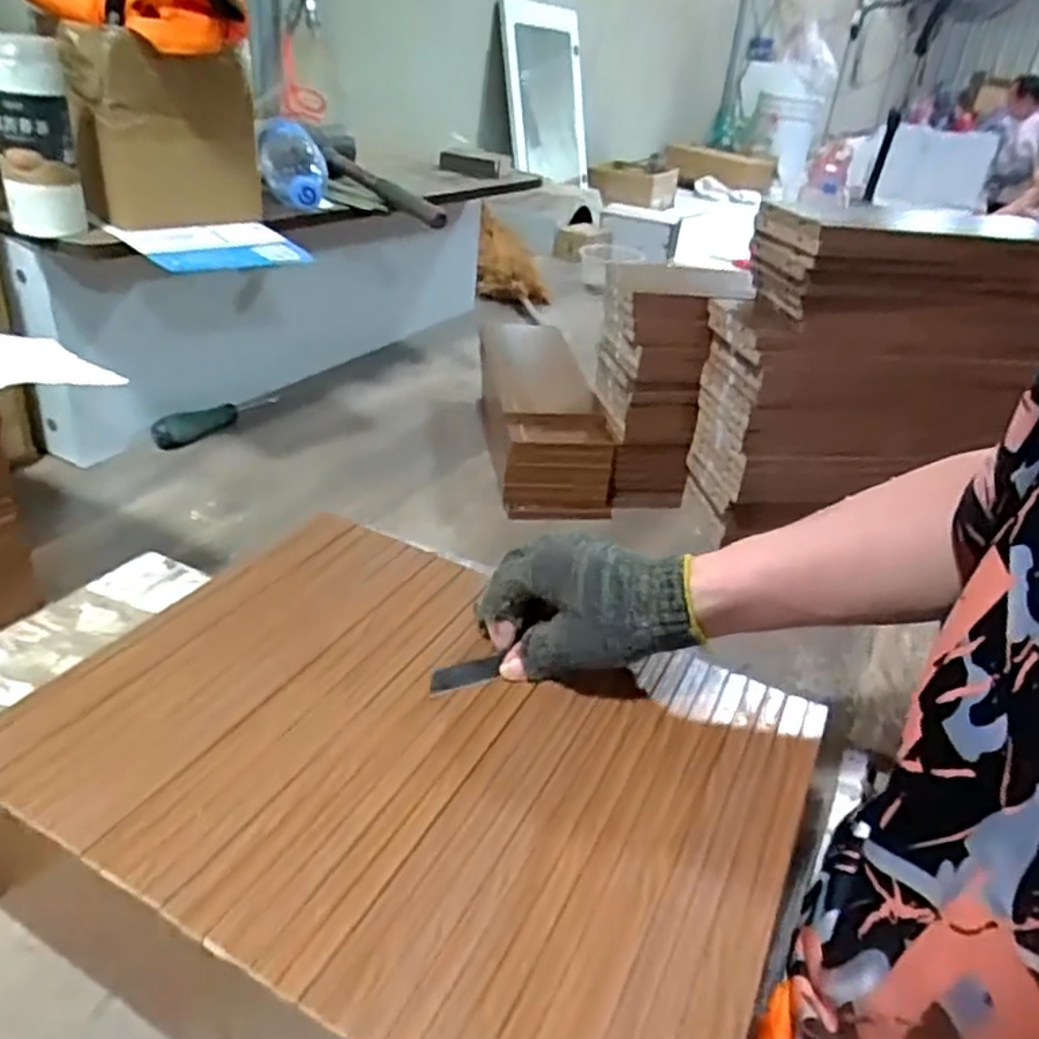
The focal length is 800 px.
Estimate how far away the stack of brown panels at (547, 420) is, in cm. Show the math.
Opposite edges: (546, 324), (546, 518)
True size parallel to the image plane ~ 24.0 cm
Size in the image = 518 - 324 = 194 px
Distance from the camera = focal length * true size / size in the image = 800 * 24.0 / 194 = 99.0 cm
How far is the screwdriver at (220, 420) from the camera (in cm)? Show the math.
Opposite edges: (152, 439), (278, 397)
True size parallel to the image plane ~ 16.1 cm
Size in the image = sqrt((278 - 152)**2 + (439 - 397)**2) = 133 px
Distance from the camera = focal length * true size / size in the image = 800 * 16.1 / 133 = 96.8 cm
